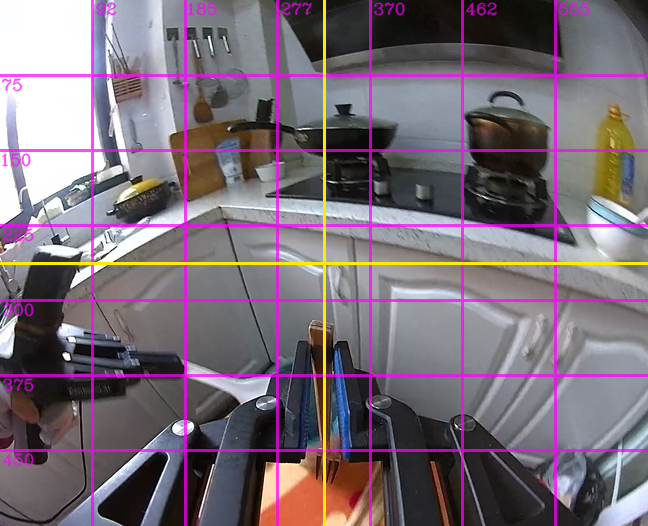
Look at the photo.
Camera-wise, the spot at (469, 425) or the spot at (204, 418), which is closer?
spot at (469, 425)

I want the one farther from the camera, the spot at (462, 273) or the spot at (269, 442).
spot at (462, 273)

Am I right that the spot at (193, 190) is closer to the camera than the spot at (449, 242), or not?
No.

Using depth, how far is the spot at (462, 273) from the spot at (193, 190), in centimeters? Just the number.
93.2

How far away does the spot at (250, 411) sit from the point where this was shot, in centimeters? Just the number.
7.4

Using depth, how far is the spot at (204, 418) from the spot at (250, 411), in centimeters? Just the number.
104.0

